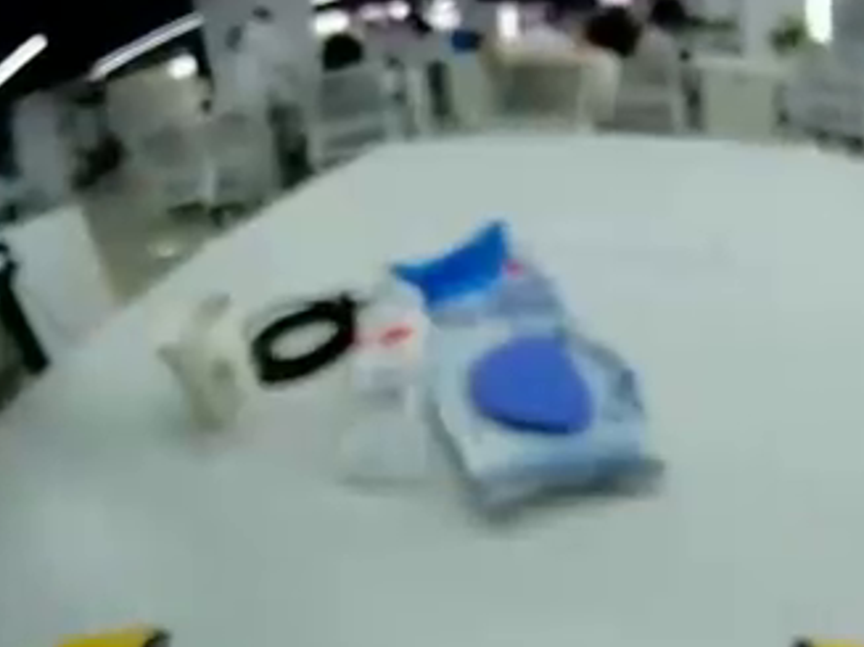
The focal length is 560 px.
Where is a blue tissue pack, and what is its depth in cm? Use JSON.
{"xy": [535, 400], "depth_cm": 35.4}
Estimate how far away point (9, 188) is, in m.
3.381
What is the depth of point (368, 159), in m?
1.069
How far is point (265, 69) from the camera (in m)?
2.880
